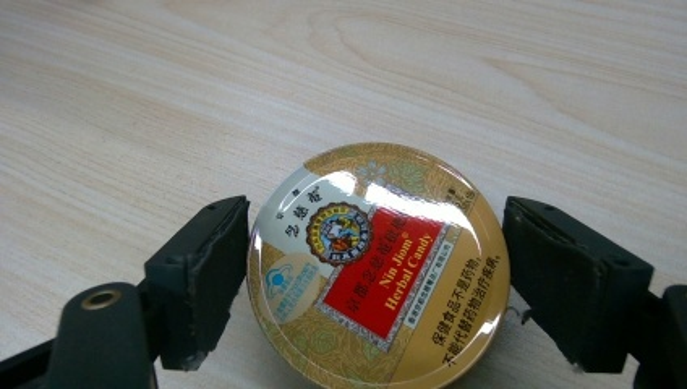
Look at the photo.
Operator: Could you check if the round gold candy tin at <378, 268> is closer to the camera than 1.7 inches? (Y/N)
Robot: N
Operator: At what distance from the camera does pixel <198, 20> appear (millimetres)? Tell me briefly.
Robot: Seen from the camera, pixel <198, 20> lies at a depth of 171 millimetres.
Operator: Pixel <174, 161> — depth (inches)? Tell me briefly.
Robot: From the lens, pixel <174, 161> is about 5.4 inches away.
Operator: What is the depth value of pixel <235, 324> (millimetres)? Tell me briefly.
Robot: Along the camera's viewing axis, pixel <235, 324> is 110 millimetres out.
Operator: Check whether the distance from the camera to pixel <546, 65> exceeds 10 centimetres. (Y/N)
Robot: Y
